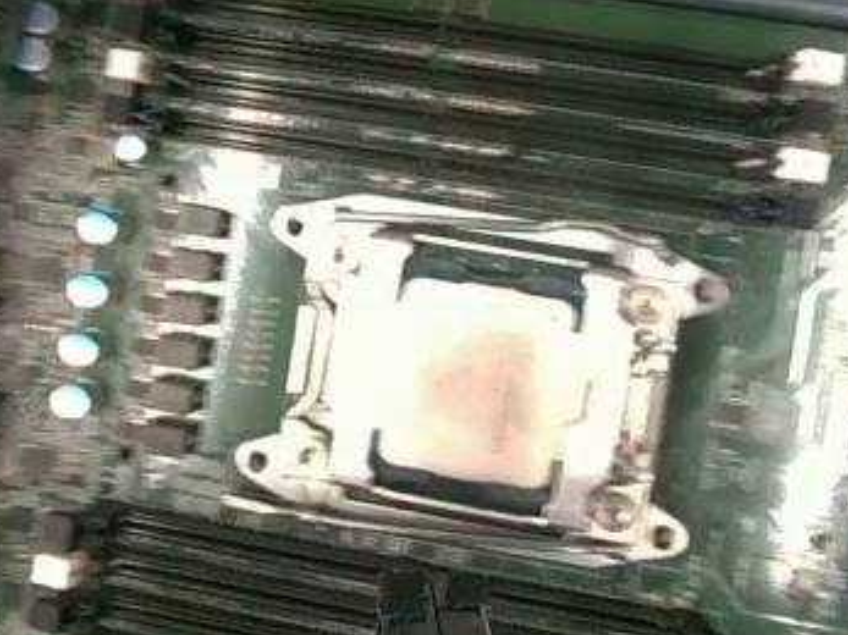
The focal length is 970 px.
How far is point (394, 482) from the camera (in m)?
0.221
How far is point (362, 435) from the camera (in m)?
0.219
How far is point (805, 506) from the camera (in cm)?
21.5
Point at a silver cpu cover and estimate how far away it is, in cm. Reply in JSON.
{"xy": [480, 384], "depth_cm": 21.5}
